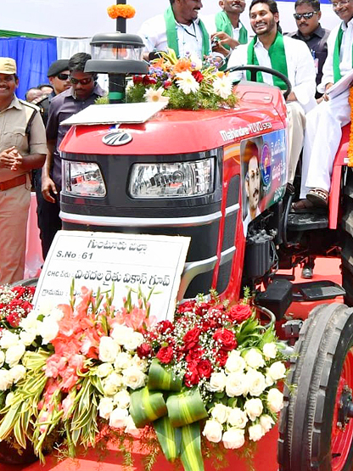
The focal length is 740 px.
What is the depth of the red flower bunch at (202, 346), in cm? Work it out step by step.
Opposite edges: (244, 302), (188, 387)
Physical size ~ 31.9 cm
Apparent size = sqrt((244 - 188)**2 + (387 - 302)**2) = 102 px
Depth = focal length * physical size / apparent size = 740 * 31.9 / 102 = 231.4 cm
